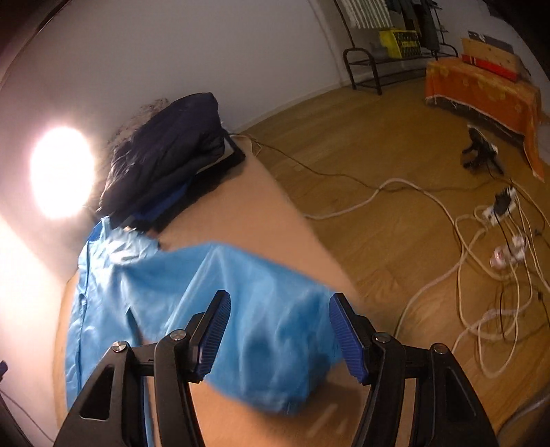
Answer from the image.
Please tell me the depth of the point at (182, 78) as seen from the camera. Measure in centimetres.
112.9
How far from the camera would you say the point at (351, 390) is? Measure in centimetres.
12.1
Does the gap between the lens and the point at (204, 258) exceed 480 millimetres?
No.
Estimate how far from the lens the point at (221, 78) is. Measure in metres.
1.239
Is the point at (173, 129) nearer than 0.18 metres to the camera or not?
No.
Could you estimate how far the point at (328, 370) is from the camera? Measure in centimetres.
13.8
